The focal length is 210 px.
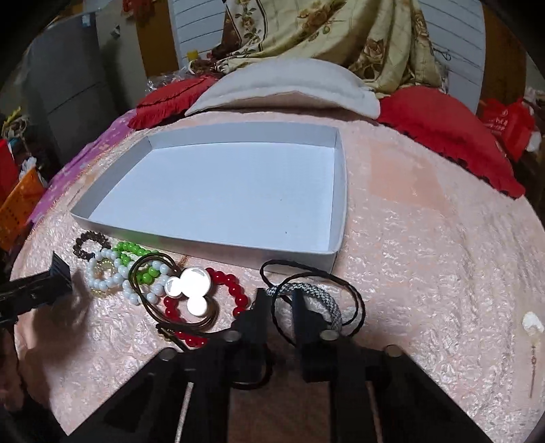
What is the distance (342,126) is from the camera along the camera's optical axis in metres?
0.308

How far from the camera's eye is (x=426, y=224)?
16.6 cm

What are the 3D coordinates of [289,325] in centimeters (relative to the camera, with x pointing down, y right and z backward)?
(5.3, 1.0, -12.6)

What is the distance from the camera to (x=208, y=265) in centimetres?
15.9

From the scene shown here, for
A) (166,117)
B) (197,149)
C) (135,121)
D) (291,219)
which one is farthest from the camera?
(135,121)

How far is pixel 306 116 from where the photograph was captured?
35.2 cm

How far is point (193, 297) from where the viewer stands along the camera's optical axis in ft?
0.438

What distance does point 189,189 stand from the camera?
22.3 cm

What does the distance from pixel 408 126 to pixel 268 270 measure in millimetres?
385

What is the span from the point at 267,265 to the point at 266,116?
34.0cm

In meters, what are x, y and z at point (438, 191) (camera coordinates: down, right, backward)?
(-0.063, 0.204, -0.197)

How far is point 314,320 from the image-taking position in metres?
0.094

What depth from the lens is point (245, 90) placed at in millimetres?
354

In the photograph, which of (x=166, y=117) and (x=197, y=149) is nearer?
(x=197, y=149)

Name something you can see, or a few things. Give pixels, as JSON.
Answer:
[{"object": "folded floral blanket", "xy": [341, 37]}, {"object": "red bead bracelet", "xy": [235, 293]}, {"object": "grey-and-white braided hair tie", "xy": [327, 300]}]

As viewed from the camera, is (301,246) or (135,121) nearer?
(301,246)

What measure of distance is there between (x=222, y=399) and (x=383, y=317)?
0.114 meters
